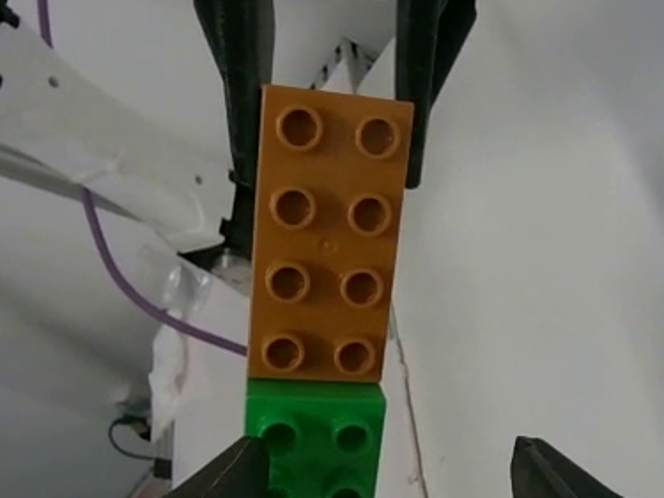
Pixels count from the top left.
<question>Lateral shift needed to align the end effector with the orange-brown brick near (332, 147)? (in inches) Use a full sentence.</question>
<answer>The side offset from the fingertips to the orange-brown brick near (332, 147) works out to 0.4 in to the left.</answer>
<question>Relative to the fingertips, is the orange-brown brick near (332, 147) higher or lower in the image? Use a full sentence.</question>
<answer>The orange-brown brick near (332, 147) is higher in the image.</answer>
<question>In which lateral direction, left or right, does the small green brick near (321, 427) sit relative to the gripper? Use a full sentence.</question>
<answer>The small green brick near (321, 427) is positioned to the gripper's left.</answer>
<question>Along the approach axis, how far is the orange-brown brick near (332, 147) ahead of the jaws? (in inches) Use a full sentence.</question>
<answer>Moving straight along its axis, the tool tip reaches the level of the orange-brown brick near (332, 147) after 1.8 in.</answer>
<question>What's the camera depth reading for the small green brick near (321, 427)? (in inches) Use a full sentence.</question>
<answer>The small green brick near (321, 427) sits 6.0 in from the camera.</answer>
